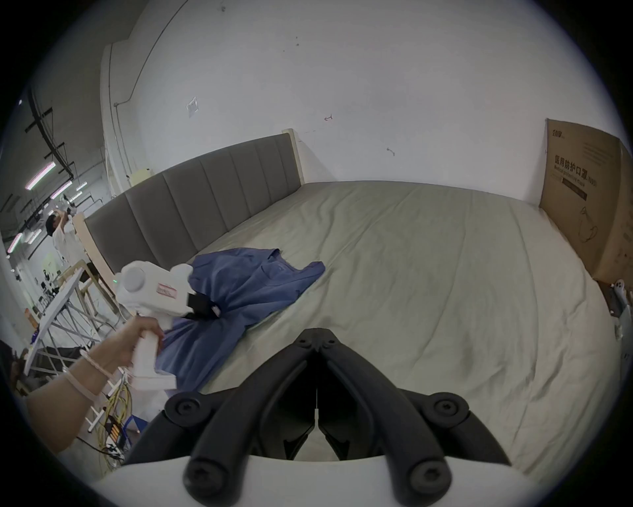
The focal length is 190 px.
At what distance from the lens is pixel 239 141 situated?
4.043 feet

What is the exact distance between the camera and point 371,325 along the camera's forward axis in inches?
11.26

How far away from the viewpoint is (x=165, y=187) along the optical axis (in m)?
0.490

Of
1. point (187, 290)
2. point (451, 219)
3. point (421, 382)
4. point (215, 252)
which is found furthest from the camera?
point (215, 252)

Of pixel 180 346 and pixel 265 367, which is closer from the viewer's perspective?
pixel 265 367

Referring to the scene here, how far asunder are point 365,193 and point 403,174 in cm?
30.5

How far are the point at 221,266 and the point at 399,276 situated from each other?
0.456 meters

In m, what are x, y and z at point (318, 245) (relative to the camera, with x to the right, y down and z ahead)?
(0.007, -0.025, 0.515)

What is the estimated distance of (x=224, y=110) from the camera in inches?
43.59

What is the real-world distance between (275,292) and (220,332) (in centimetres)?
14.3

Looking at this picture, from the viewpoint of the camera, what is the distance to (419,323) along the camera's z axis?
26.6cm

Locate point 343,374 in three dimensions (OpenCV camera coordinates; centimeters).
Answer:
(1.1, 4.9, 6.6)

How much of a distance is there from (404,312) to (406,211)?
0.423 metres

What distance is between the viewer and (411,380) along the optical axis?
0.648 feet

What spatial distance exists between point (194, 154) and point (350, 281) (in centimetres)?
214.3

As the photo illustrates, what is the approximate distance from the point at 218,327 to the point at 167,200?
49.8cm

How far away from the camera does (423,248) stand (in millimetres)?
416

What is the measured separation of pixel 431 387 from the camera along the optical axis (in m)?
0.179

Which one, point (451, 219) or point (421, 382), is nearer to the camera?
point (421, 382)

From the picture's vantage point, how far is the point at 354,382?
6.0 centimetres

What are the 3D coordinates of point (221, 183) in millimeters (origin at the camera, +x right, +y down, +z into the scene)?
(-398, -296, 690)

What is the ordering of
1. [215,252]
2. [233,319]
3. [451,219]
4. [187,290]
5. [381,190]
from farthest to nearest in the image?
[381,190] > [215,252] > [451,219] > [233,319] > [187,290]

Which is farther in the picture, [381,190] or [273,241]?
[381,190]
